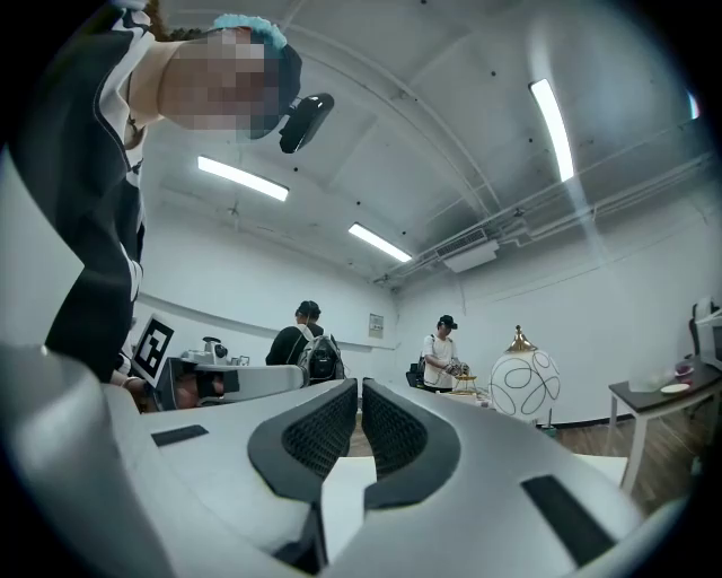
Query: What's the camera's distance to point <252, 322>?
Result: Depth: 2.56 metres.
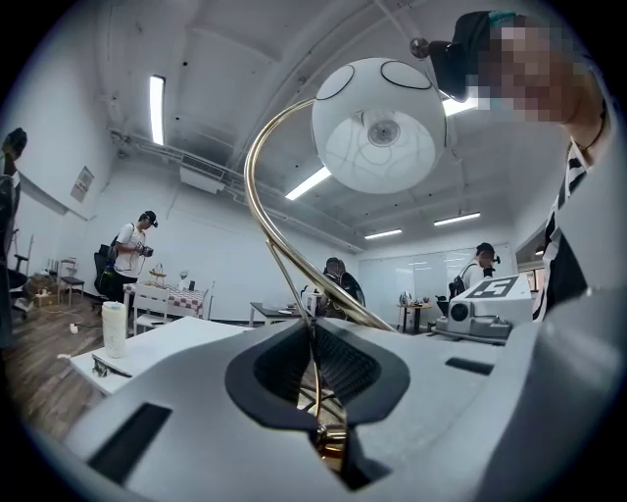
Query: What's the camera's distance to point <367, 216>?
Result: Depth: 5.30 metres.
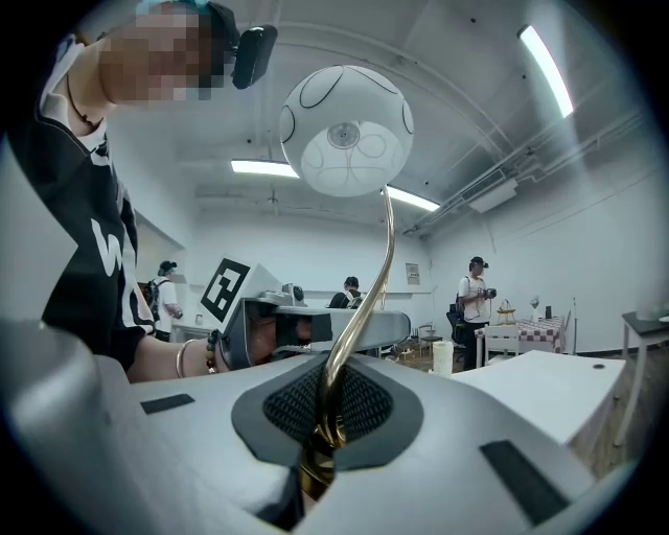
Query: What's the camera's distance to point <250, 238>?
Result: Depth: 2.96 metres.
